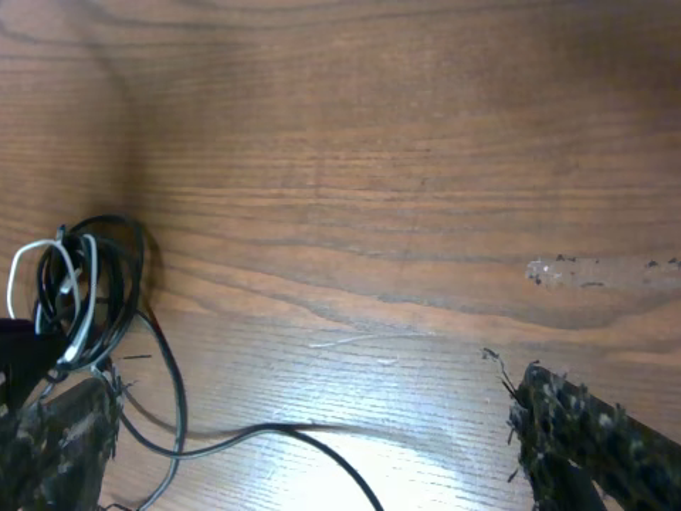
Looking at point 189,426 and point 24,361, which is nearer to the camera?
point 24,361

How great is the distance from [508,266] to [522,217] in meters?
0.028

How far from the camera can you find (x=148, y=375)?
340 millimetres

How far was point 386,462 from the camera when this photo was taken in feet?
0.946

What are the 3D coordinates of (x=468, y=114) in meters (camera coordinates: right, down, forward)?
(0.074, -0.082, 0.274)

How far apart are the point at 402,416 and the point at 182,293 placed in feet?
0.575

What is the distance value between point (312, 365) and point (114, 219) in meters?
0.193

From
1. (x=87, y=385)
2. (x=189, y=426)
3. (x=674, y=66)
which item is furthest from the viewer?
(x=189, y=426)

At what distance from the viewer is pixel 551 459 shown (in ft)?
0.269

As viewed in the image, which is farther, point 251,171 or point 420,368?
point 251,171

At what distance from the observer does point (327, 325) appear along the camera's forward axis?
299mm

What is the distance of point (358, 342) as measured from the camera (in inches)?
11.53

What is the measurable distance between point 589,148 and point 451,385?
15.1 centimetres

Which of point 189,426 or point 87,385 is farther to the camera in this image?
point 189,426

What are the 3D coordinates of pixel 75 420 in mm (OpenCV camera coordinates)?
(-50, 31, 82)

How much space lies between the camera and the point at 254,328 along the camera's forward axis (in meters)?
0.314

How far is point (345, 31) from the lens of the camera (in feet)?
0.967

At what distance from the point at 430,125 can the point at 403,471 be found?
21.1 cm

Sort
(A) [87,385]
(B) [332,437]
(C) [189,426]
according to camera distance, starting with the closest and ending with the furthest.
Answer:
(A) [87,385] < (B) [332,437] < (C) [189,426]

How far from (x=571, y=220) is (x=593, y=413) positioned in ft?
0.682

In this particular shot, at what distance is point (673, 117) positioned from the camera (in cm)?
24.6

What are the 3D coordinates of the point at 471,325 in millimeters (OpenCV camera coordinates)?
(75, 41, 274)

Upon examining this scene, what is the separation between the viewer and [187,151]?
1.080ft
